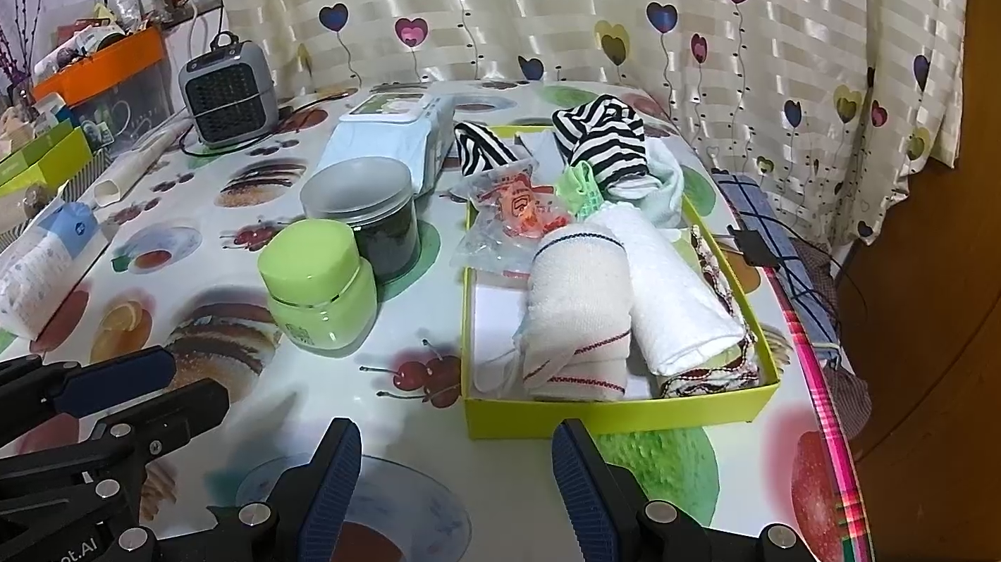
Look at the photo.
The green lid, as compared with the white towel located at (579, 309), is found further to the left in the image.
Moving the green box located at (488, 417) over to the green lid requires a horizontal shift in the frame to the left.
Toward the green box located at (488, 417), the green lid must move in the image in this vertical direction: down.
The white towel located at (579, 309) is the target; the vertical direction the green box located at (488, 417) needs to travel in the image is up.
